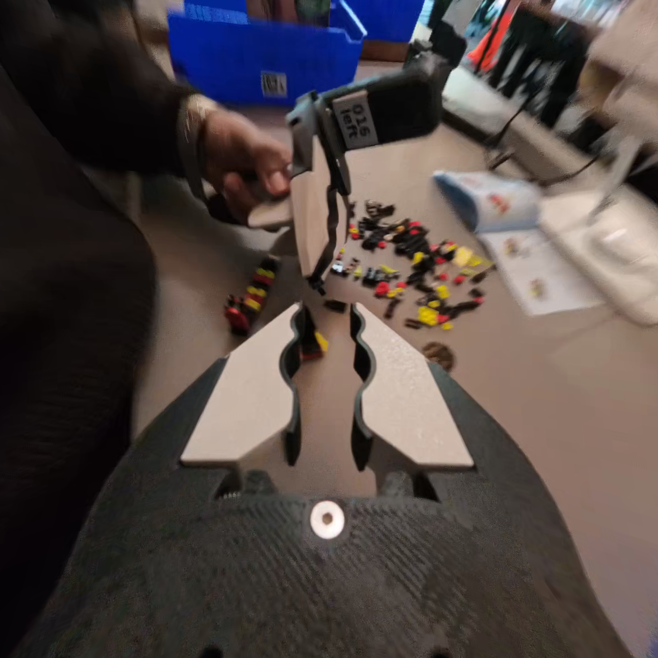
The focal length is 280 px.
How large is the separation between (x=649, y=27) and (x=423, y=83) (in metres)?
0.295

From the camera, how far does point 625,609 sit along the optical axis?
180mm

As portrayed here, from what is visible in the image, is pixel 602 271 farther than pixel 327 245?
Yes

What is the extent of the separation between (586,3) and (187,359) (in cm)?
244.0

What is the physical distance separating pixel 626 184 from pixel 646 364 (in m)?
1.939

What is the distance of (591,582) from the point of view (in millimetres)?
185

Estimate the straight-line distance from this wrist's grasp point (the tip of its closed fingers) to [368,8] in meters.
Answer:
0.845

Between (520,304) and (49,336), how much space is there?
411mm

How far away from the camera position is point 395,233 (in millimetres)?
344

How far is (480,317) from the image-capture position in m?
0.291

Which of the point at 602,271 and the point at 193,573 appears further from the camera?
the point at 602,271

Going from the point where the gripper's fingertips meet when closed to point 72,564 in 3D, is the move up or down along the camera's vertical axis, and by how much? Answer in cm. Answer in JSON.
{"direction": "down", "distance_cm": 5.5}

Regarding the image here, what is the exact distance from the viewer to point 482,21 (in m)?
4.000

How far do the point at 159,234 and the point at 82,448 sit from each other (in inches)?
8.48

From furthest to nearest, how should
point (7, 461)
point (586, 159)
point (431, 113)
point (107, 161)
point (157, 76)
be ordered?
point (586, 159) > point (107, 161) > point (157, 76) > point (431, 113) > point (7, 461)

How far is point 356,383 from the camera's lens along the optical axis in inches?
9.20

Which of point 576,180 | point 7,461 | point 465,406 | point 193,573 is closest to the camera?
point 193,573

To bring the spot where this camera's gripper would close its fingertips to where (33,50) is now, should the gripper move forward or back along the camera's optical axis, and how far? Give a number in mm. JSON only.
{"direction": "forward", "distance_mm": 71}

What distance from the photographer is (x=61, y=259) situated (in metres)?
0.181

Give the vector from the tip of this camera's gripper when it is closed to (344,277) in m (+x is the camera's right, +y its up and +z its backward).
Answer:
(0.016, 0.041, -0.141)

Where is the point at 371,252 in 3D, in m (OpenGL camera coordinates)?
(0.049, 0.088, -0.320)

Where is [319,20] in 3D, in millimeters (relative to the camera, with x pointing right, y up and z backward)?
(-16, 535, -478)

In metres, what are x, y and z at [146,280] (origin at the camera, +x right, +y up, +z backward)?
(-0.150, 0.040, -0.227)

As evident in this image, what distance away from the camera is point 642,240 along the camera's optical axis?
0.399 meters

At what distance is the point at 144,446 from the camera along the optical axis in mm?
66

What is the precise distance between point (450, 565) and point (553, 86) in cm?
255.5

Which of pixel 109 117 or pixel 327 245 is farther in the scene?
pixel 109 117
